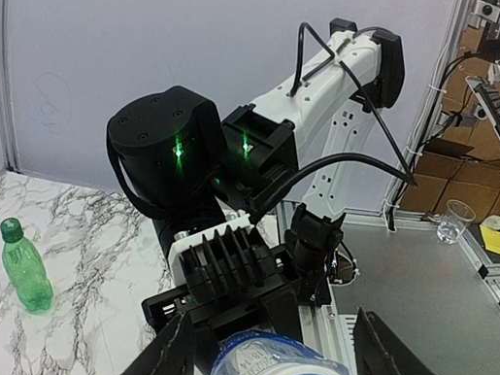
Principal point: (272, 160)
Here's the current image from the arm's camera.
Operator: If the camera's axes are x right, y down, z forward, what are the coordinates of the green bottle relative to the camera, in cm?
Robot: (-33.3, 13.8, 33.8)
